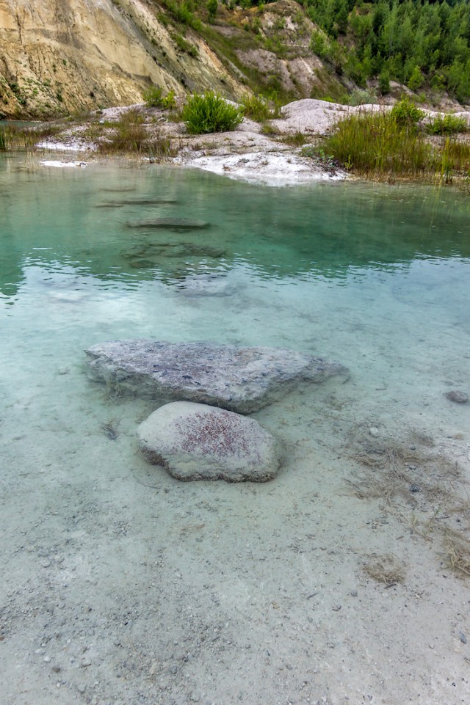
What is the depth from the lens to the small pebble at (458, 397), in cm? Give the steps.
Edges: (444, 394), (469, 400)
True size across the line of sight ≈ 12.6 cm
Size in pixels = √((469 - 444)² + (400 - 394)²) = 26 px
Focal length ≈ 470 px
Depth = focal length × true size / size in pixels = 470 × 12.6 / 26 = 227.8 cm
